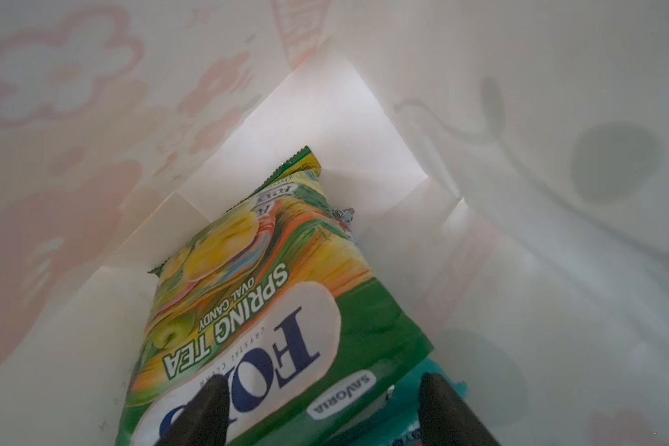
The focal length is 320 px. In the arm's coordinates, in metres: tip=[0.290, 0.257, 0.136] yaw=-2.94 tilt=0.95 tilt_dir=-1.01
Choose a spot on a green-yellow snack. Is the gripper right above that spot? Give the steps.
Green-yellow snack: pixel (259, 298)
Going straight down, the gripper lands at: (331, 390)
Gap right in the image ≈ -0.038 m
Gap up in the image ≈ 0.031 m
Image right, in the arm's axes = (cos(yaw), sin(yaw)) = (cos(-2.94), sin(-2.94)) = (-0.980, -0.200)
Image up, in the arm's axes = (-sin(yaw), cos(yaw)) = (0.200, -0.980)
Move = gap right * image right + gap up * image up = -0.038 * (-0.980, -0.200) + 0.031 * (0.200, -0.980) = (0.043, -0.023) m
Goal = tip + move = (0.290, 0.257) + (0.043, -0.023) = (0.333, 0.234) m
Length of the move = sqrt(0.043^2 + (-0.023)^2) = 0.049 m
Lined up (within 0.02 m)? 0.049 >= 0.02, so no
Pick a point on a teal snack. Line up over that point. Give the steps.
Teal snack: pixel (406, 421)
Going straight down, the gripper lands at: (331, 390)
Gap right in the image ≈ 0.022 m
Gap up in the image ≈ -0.008 m
Image right, in the arm's axes = (cos(yaw), sin(yaw)) = (cos(-2.94), sin(-2.94)) = (-0.980, -0.200)
Image up, in the arm's axes = (-sin(yaw), cos(yaw)) = (0.200, -0.980)
Move = gap right * image right + gap up * image up = 0.022 * (-0.980, -0.200) + (-0.008) * (0.200, -0.980) = (-0.023, 0.003) m
Goal = tip + move = (0.290, 0.257) + (-0.023, 0.003) = (0.267, 0.260) m
Length of the move = sqrt((-0.023)^2 + 0.003^2) = 0.023 m
Already lined up (within 0.02 m)? 0.023 >= 0.02, so no
